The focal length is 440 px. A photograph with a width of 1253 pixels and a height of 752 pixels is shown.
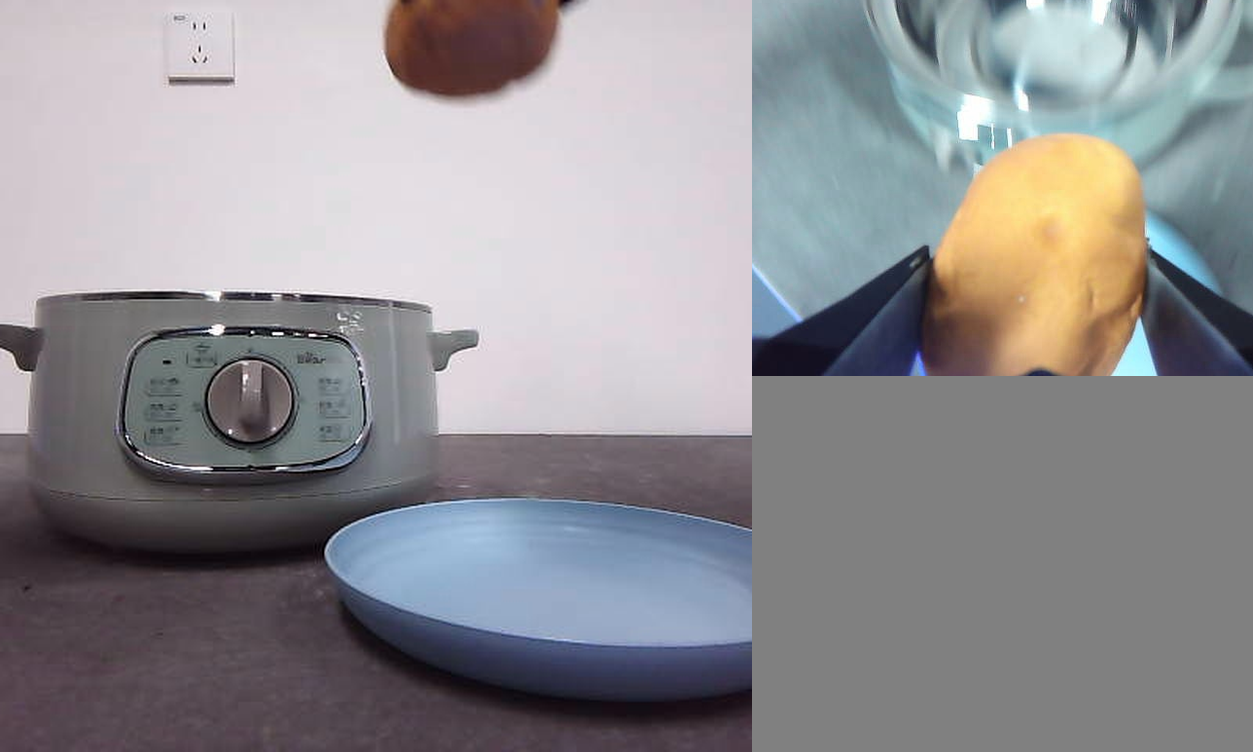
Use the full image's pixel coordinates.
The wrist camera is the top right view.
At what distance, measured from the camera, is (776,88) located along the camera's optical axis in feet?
1.363

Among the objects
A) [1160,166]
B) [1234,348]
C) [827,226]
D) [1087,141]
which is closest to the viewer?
[1234,348]

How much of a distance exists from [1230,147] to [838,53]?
356mm

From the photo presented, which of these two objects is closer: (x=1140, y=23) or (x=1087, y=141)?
(x=1087, y=141)

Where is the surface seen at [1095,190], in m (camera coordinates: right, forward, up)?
(0.023, 0.107, -0.001)

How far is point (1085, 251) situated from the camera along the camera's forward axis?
0.324 feet

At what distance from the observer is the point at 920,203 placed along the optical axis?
365mm

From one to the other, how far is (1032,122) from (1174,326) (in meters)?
0.157

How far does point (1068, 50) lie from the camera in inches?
14.46

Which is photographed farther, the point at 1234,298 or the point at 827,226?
the point at 827,226

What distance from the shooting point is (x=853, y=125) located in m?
0.394

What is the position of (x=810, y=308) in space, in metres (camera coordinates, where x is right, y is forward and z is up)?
(-0.147, 0.353, -0.092)

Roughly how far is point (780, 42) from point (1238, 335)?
0.463m

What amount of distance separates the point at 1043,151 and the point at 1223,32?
0.558 feet

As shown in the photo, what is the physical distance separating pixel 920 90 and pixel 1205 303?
0.201 meters

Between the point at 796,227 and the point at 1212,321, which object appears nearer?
the point at 1212,321

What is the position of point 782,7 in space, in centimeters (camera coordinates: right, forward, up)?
(-21.5, 44.3, 17.8)

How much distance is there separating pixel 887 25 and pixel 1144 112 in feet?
0.524

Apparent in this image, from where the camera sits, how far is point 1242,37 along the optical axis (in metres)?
0.366

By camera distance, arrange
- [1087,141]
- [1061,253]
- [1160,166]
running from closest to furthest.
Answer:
[1061,253], [1087,141], [1160,166]

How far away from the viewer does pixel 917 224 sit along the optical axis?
1.181ft

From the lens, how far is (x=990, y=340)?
3.83 inches

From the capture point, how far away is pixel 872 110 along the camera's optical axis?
0.396 m
